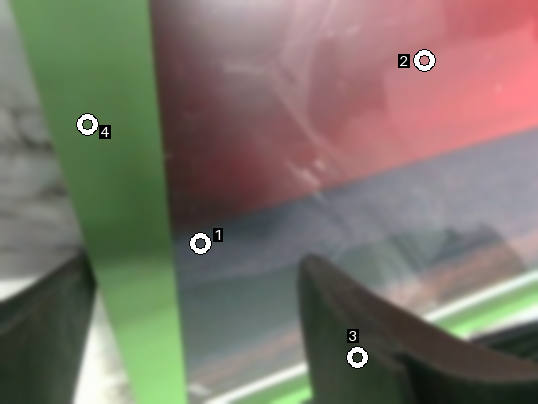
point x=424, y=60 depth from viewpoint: 13.4 cm
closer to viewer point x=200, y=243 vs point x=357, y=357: Point x=357, y=357
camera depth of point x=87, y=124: 9.2 cm
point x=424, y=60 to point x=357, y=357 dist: 8.2 cm
